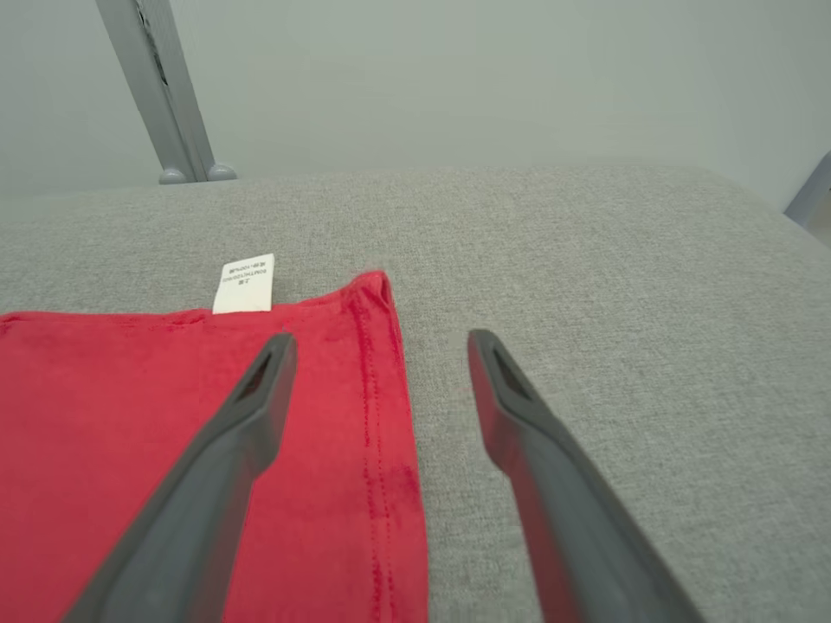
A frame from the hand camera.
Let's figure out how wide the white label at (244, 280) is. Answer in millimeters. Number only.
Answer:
26
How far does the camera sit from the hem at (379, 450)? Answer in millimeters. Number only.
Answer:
153
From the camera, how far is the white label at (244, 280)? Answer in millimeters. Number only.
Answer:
201
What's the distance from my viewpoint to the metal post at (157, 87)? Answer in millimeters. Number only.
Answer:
515
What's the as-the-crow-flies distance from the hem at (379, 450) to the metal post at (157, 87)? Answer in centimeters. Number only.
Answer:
55.0
